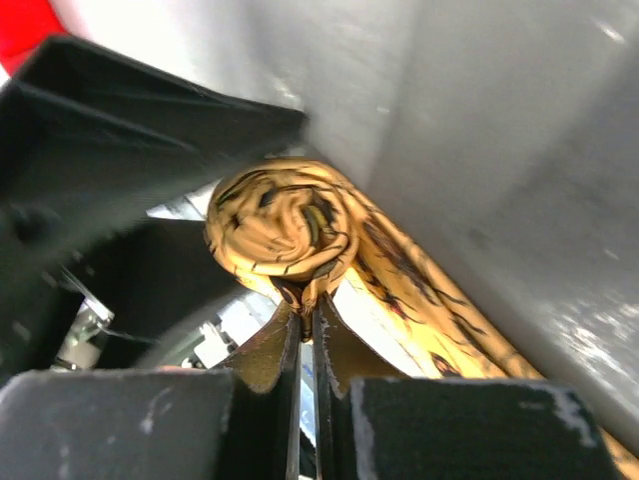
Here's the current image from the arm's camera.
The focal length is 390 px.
Looking through the camera, pixel (27,314) is about thirteen centimetres away.
Of the two, pixel (145,152) and pixel (518,165), the one nearest the camera is pixel (518,165).
In this image, the depth of pixel (500,73) is roughly seven centimetres.
